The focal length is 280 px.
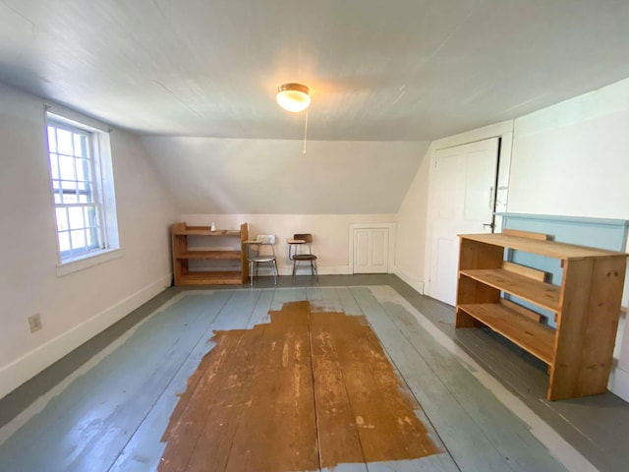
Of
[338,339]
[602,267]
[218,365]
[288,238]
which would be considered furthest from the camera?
[288,238]

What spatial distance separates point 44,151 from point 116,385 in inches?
72.2

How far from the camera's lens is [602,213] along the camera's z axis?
1912mm

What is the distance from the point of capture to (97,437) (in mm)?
1505

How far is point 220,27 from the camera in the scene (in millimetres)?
1233

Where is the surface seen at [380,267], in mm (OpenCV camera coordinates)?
(1130, 544, 4852)

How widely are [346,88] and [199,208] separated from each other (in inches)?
130

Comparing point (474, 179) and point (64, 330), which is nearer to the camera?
point (64, 330)

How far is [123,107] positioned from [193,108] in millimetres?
566

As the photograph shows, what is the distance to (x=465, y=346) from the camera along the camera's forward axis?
2.44m

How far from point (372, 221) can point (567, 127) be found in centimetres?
282

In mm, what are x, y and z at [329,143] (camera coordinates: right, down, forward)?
(191, -1164, 3568)

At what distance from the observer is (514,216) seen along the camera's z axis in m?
2.56

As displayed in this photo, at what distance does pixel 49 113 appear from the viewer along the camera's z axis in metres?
2.29

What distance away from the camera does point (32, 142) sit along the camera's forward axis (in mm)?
2094

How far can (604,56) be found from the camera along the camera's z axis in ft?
4.88

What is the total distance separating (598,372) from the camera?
71.6 inches

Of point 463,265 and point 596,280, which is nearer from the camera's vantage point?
point 596,280

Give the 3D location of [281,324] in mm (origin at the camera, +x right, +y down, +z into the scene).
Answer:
(-333, 889, 2877)

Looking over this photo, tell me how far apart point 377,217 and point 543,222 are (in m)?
2.55

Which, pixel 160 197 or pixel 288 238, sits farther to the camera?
pixel 288 238

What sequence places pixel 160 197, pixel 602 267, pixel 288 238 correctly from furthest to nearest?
pixel 288 238
pixel 160 197
pixel 602 267

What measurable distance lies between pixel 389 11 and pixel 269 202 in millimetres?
3423
